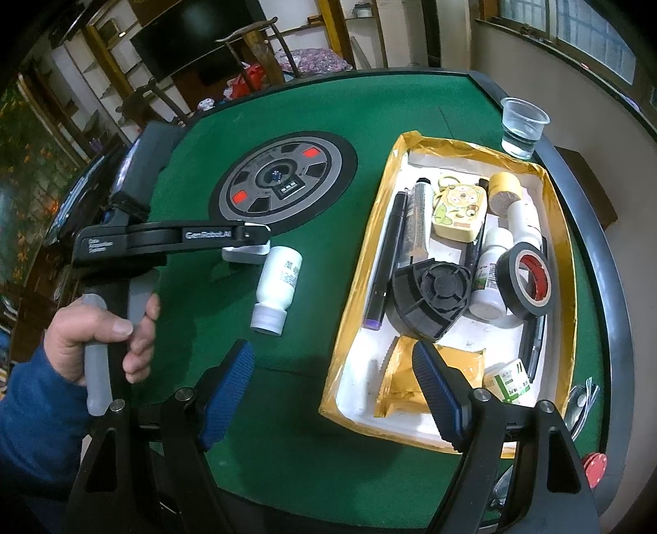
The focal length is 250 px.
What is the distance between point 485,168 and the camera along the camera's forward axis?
0.231 m

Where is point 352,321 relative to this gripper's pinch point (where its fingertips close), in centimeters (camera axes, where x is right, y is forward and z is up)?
(1.5, 4.9, 0.9)

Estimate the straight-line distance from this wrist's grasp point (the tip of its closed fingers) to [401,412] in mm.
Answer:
91

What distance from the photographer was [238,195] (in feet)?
1.087

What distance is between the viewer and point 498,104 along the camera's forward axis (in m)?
0.311

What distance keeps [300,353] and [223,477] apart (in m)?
0.149

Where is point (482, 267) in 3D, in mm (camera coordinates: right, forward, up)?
(122, 178, 11)

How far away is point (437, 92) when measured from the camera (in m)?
0.370

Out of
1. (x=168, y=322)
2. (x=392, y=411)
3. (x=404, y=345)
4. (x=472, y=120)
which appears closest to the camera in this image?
(x=392, y=411)

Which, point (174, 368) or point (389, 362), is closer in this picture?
point (389, 362)

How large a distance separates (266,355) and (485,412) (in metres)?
0.192

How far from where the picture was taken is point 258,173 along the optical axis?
34.5 cm

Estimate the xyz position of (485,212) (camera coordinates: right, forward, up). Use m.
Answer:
(0.161, 0.221, 0.071)

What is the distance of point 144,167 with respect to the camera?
118mm

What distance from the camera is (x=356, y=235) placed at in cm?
25.5

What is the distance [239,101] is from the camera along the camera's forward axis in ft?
1.784

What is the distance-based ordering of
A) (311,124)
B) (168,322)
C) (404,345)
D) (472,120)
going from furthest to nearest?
(311,124) → (472,120) → (168,322) → (404,345)

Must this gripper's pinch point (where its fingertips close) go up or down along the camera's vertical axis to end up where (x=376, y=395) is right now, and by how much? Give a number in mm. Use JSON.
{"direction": "down", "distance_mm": 51}

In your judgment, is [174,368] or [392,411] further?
[174,368]

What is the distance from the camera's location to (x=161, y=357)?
245mm

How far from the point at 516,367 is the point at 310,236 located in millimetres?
228

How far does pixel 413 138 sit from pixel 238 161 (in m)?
0.289

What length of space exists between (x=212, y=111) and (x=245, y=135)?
12.68 inches

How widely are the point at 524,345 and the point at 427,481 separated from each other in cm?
13.4

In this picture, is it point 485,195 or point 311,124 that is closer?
point 485,195

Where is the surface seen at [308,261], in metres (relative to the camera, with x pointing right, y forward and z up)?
(-0.022, 0.254, 0.021)

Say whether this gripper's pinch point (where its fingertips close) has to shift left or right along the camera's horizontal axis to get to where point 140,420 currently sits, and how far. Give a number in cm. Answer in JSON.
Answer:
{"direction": "left", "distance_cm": 6.6}
